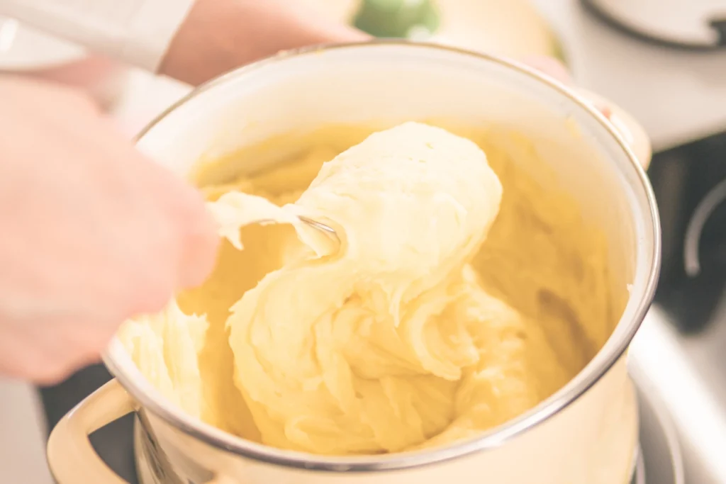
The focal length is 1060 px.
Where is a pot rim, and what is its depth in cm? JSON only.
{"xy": [417, 457], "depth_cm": 33.5}
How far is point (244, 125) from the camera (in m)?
0.48
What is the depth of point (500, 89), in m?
0.46
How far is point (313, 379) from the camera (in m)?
0.43
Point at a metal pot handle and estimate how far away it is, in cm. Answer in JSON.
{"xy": [623, 125], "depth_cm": 47.5}
